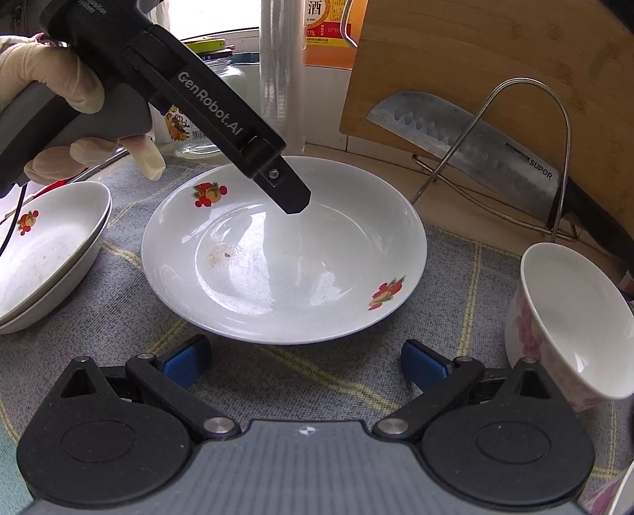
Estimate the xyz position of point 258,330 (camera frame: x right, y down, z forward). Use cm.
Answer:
(-2.2, 2.8, 13.4)

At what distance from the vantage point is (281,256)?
19.7 centimetres

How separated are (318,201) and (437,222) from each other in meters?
0.108

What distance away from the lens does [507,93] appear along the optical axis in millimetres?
164

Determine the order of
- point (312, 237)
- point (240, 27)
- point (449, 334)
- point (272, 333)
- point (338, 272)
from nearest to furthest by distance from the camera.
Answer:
point (272, 333) → point (449, 334) → point (338, 272) → point (312, 237) → point (240, 27)

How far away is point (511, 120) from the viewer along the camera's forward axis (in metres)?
0.169

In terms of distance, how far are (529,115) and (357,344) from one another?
221 mm

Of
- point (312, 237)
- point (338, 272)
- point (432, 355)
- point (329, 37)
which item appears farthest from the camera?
point (329, 37)

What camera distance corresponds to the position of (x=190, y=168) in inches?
11.95

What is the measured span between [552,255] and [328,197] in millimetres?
175

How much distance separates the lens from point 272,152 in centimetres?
12.5

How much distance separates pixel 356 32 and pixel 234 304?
0.325 metres

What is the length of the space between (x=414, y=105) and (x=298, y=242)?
14.7 cm

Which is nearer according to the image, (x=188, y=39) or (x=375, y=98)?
(x=375, y=98)

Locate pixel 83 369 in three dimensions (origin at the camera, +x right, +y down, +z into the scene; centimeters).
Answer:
(-7.1, 3.1, 7.0)

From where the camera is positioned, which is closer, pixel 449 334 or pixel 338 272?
pixel 449 334

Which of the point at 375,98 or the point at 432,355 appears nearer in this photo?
the point at 432,355

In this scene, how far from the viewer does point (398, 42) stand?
0.189 metres

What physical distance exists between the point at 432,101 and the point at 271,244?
0.562 ft

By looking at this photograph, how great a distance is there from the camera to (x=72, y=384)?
63 millimetres

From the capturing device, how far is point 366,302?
0.160 meters

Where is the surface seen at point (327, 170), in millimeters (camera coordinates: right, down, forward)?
(18, -84, 237)

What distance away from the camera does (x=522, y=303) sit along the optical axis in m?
0.117
